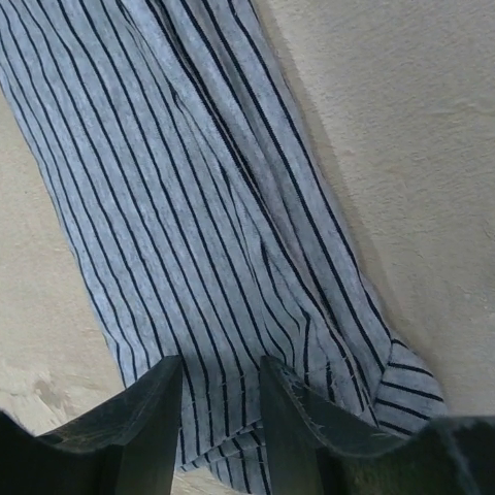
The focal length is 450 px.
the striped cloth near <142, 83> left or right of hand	left
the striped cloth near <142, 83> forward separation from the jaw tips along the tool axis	5.1 cm
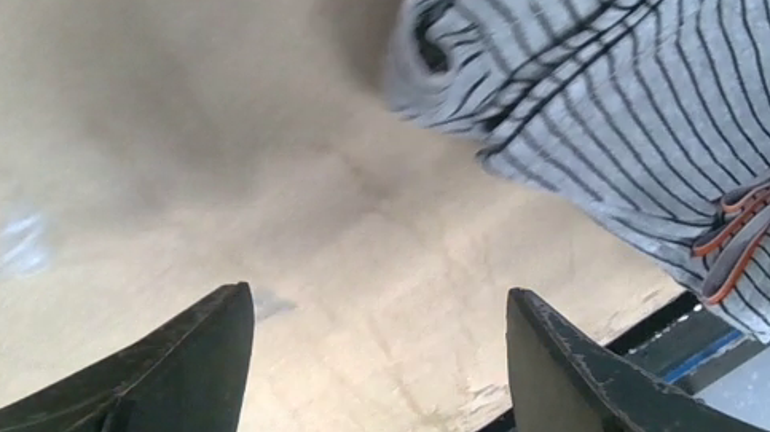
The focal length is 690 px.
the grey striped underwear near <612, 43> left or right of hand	right
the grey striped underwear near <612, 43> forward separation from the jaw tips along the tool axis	5.8 cm
